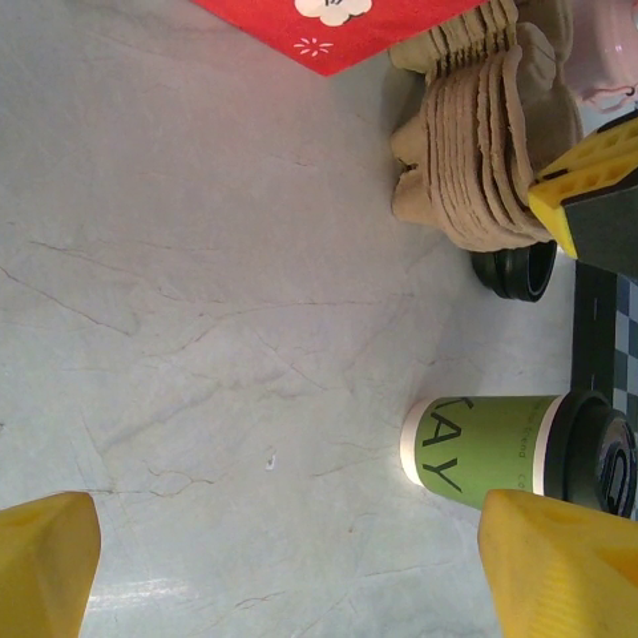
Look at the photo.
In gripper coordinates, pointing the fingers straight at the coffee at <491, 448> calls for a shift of 118 mm right and 123 mm down.
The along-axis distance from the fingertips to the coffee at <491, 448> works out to 166 mm.
